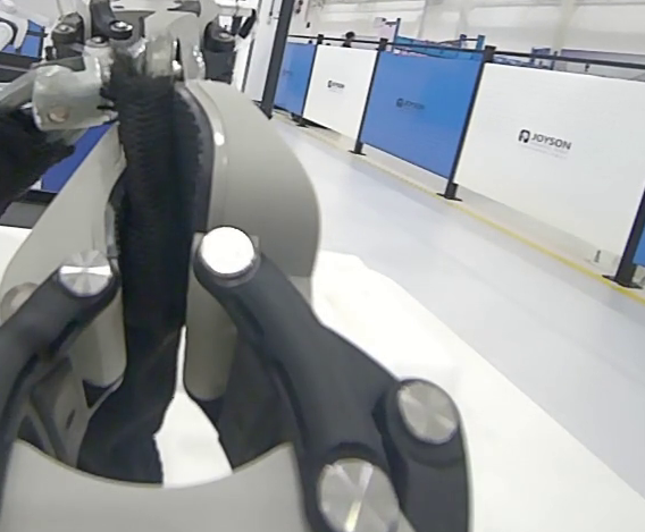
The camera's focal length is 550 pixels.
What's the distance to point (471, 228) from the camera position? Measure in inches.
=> I'd estimate 149.4 in.
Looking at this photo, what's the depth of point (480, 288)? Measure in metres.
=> Depth: 2.791 m.
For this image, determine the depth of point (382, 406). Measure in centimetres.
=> Close to 7.8 cm.
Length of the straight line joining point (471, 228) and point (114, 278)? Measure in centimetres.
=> I'd say 383.2 cm.
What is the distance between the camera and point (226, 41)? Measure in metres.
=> It's about 0.234 m away.
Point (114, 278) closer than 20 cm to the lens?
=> yes
